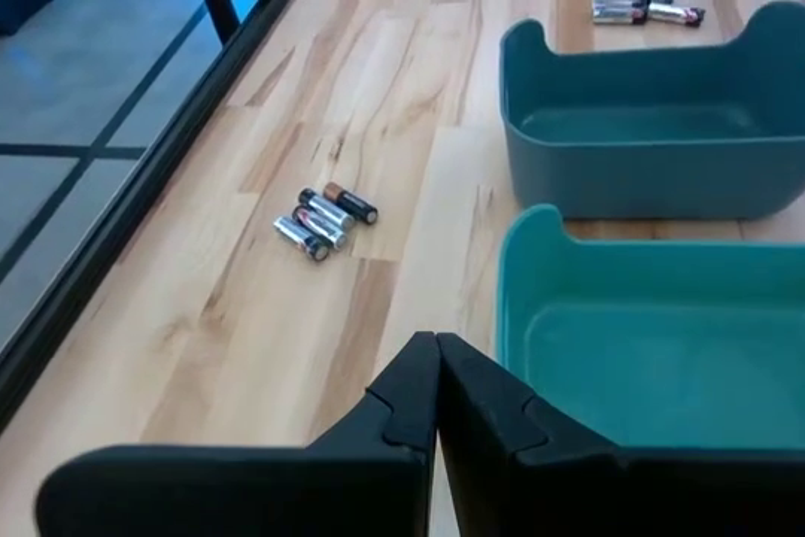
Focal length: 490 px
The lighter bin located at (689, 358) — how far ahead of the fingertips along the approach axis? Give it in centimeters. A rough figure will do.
I'd say 13 centimeters.
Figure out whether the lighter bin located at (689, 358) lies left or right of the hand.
From what I can see, right.
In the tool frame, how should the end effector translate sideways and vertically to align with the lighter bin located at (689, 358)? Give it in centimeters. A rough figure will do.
Move the gripper 15 centimeters to the right and 8 centimeters down.
